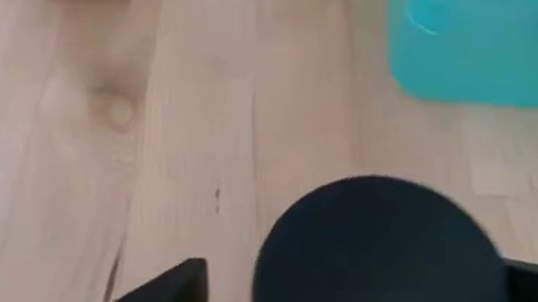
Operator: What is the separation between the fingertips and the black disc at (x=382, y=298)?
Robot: approx 2.6 cm
